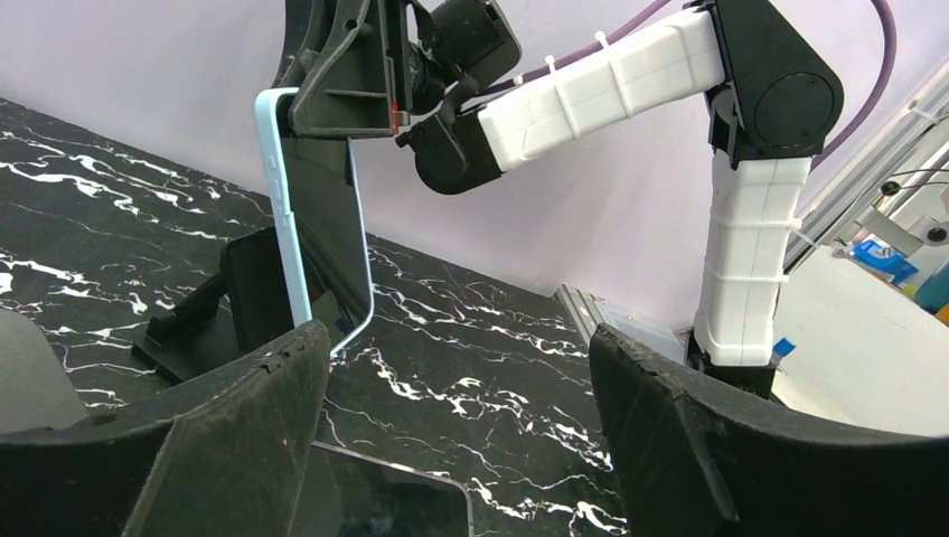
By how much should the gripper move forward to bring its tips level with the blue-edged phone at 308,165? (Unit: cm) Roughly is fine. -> 13 cm
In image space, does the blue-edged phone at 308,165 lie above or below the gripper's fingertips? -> Above
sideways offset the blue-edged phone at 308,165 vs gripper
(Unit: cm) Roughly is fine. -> Left by 8 cm
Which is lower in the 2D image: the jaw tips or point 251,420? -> Point 251,420
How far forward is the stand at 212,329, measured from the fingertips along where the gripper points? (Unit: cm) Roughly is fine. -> 12 cm
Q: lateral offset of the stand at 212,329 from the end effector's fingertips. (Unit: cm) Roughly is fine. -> Left by 19 cm
